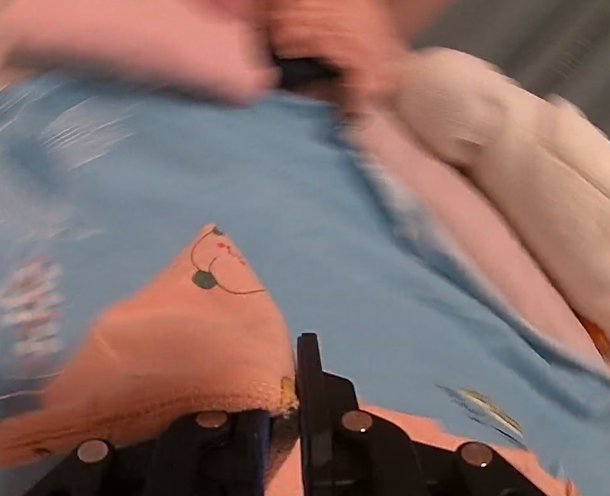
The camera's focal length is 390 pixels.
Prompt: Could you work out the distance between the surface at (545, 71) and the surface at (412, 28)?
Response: 42 centimeters

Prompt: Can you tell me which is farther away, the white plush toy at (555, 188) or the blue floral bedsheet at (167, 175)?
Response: The white plush toy

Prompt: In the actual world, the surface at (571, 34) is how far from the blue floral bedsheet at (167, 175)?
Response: 116 centimeters

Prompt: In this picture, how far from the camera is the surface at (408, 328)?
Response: 33 centimeters

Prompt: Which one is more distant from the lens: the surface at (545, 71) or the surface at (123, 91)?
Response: The surface at (545, 71)

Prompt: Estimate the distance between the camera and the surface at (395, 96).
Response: 44 centimeters

